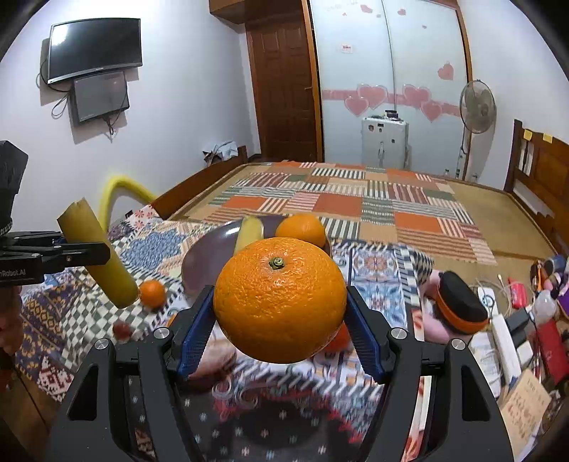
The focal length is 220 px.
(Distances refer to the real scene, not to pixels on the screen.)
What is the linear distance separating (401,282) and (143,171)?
5.372ft

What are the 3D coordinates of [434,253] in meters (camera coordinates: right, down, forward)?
(0.461, 0.050, 0.528)

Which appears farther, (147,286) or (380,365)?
(147,286)

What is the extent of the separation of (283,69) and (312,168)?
1.891 metres

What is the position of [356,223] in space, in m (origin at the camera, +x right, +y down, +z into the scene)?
(0.261, -0.044, 0.702)

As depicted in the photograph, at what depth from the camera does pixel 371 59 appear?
1350mm

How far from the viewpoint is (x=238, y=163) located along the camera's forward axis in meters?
1.399

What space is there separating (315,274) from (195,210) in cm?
91.9

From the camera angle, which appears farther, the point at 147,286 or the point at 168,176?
the point at 168,176

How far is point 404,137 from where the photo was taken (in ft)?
4.415

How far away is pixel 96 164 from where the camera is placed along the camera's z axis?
3.087 feet

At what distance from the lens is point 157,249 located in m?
0.363

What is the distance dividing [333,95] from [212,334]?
213.1 centimetres

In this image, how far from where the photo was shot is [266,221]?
1.167 ft

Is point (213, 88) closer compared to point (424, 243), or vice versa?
point (424, 243)

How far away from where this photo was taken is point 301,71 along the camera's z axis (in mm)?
2084

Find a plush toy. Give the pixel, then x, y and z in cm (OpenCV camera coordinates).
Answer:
(458,305), at (31.3, 12.0, 27.1)

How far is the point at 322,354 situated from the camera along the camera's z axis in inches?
7.08
